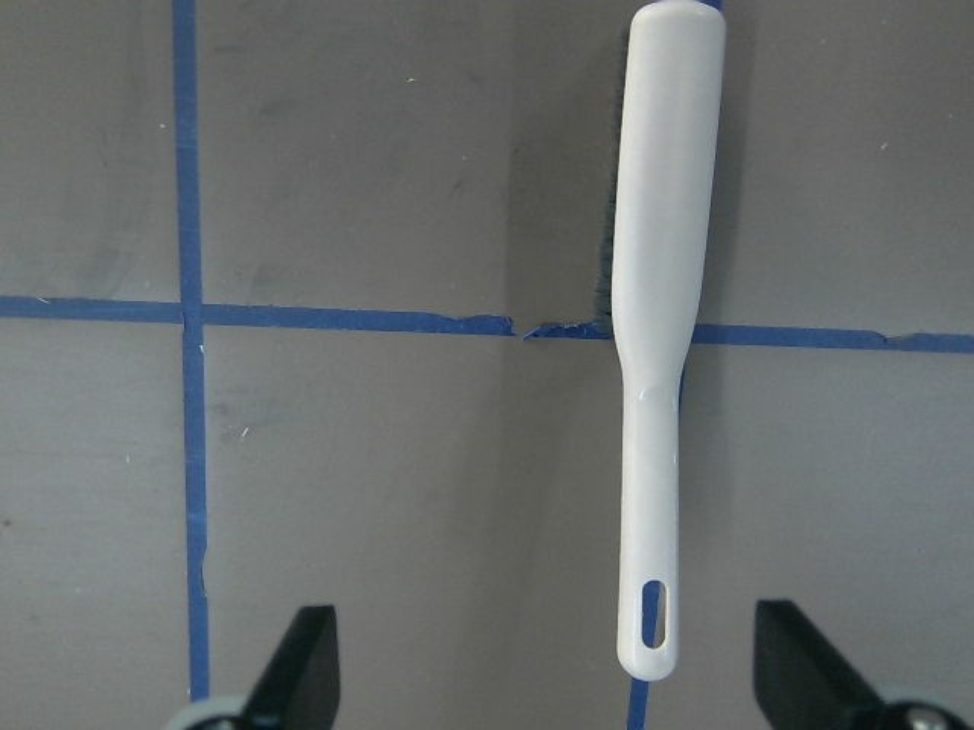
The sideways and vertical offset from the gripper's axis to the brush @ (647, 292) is 5.2cm right and 7.5cm up.
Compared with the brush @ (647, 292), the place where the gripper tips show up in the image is lower.
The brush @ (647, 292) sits 16.7cm from the gripper's fingertips.
